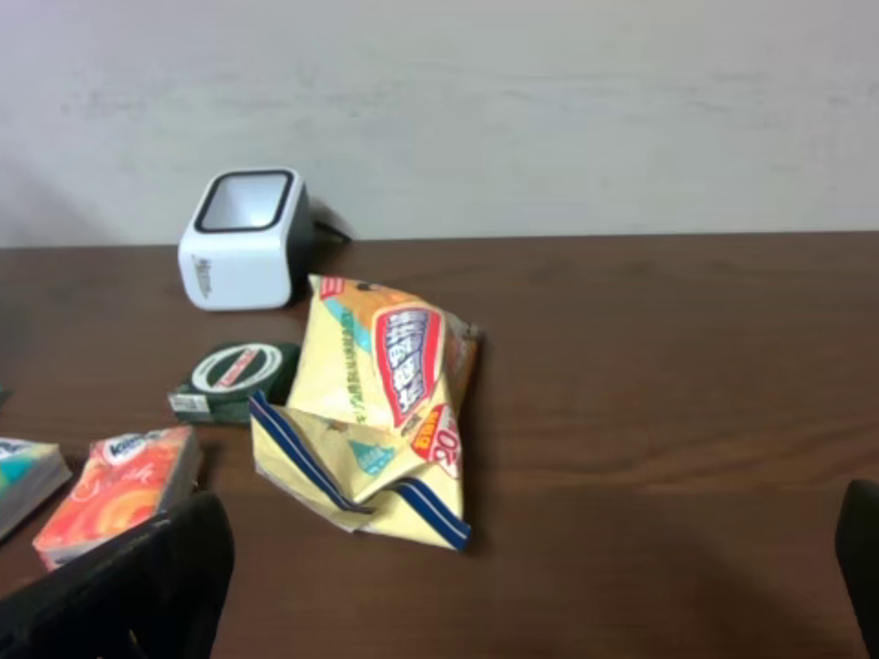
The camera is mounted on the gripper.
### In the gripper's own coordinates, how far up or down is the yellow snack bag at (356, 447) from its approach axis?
down by 99 mm

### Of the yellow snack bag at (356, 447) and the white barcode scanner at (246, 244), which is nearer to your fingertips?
the yellow snack bag

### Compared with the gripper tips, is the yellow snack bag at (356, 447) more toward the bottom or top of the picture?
top

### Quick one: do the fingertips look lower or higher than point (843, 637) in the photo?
higher

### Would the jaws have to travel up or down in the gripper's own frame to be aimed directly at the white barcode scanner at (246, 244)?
down

